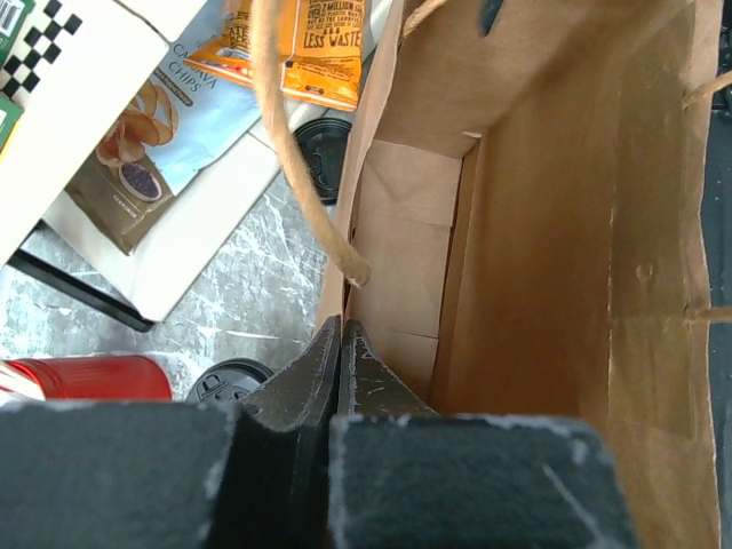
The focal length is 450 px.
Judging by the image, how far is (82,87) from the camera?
0.960 feet

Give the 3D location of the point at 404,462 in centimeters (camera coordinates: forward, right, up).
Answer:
(3.2, 0.3, -1.3)

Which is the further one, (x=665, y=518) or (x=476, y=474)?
(x=665, y=518)

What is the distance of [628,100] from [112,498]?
22.8 centimetres

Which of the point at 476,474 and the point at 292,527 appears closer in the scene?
the point at 476,474

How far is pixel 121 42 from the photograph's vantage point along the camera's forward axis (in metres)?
0.291

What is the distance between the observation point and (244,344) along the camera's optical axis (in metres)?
0.485

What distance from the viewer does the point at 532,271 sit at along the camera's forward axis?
10.08 inches

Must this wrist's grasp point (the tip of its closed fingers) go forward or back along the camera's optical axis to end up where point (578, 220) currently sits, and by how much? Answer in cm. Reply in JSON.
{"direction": "forward", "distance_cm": 6.9}

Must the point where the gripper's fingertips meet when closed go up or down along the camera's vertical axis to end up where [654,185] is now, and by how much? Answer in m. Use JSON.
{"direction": "up", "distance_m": 0.053}

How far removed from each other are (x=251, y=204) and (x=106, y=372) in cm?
22.4

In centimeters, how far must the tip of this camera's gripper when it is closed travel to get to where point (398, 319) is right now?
27.2

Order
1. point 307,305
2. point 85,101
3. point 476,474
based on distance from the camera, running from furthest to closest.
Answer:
point 307,305
point 85,101
point 476,474

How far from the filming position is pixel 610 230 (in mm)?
193

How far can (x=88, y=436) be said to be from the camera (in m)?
0.033

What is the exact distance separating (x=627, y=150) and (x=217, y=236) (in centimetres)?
41.0

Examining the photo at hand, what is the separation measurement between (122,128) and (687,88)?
0.502 m

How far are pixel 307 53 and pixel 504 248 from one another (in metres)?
0.308

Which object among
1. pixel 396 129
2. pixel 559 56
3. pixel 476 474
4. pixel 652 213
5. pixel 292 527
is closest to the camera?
pixel 476 474

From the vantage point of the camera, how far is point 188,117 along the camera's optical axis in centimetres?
48.6

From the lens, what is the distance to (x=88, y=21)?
0.299 m

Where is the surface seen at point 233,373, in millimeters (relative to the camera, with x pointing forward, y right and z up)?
(354, -103, -76)

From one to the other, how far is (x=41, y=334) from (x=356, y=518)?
651 mm

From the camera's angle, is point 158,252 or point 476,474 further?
point 158,252

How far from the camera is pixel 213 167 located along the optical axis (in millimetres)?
491

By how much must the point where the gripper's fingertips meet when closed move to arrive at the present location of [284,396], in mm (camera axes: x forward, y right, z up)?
(-66, -9, -5)

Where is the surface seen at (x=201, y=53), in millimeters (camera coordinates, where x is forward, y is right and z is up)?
(438, -160, 221)
